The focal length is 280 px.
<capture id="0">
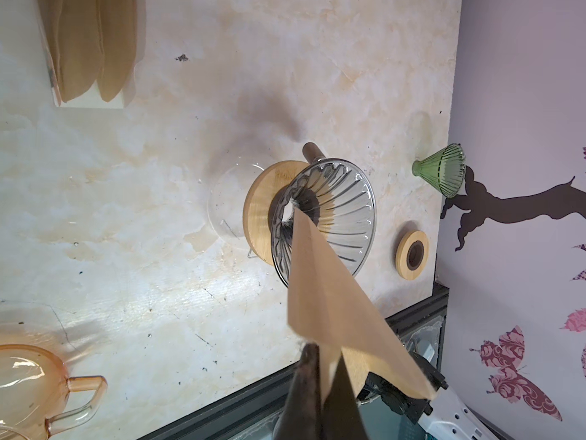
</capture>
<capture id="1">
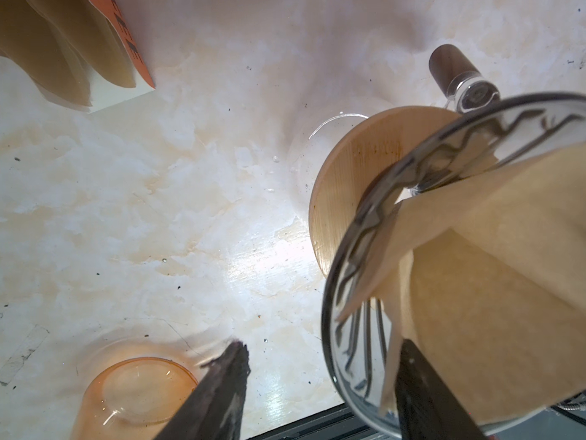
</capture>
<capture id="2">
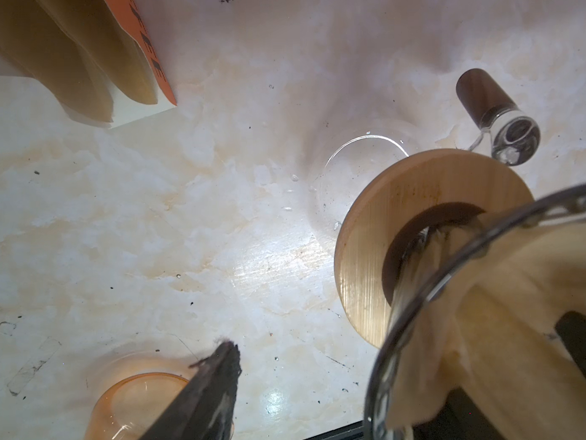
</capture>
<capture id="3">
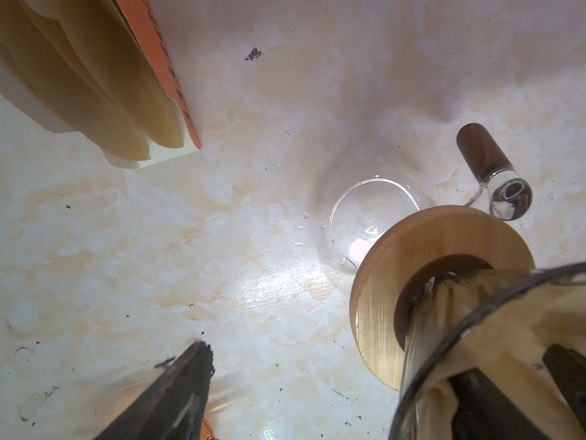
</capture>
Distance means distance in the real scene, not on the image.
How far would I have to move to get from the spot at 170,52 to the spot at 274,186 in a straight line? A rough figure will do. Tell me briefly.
roughly 12 centimeters
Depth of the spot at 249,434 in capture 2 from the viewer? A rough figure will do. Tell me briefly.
Looks like 33 centimeters.
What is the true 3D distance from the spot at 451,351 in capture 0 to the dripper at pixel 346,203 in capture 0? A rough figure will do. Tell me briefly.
Approximately 71 centimeters.
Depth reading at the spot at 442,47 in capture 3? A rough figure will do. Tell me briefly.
Estimated at 21 centimeters.
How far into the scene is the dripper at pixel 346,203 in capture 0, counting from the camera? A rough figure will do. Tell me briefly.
27 centimeters or so.
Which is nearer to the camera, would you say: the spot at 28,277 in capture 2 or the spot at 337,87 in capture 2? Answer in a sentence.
It looks like the spot at 337,87 in capture 2 is nearer.
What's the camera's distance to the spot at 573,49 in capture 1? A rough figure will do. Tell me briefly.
23 centimeters.
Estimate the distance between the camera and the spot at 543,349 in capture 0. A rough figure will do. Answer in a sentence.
I'd estimate 57 centimeters.
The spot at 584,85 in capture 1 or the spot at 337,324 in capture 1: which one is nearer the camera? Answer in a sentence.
The spot at 337,324 in capture 1 is the nearer one.
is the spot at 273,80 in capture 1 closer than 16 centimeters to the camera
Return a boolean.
False
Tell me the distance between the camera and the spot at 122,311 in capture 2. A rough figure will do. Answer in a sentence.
I'd say 27 centimeters.
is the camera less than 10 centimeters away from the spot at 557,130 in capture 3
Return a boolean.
False
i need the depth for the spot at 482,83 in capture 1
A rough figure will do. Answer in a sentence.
I'd estimate 13 centimeters.
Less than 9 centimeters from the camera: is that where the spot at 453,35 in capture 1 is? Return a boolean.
False
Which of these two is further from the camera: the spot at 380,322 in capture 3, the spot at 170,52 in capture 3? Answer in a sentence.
The spot at 170,52 in capture 3 is further away.
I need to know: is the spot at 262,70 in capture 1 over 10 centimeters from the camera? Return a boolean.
True
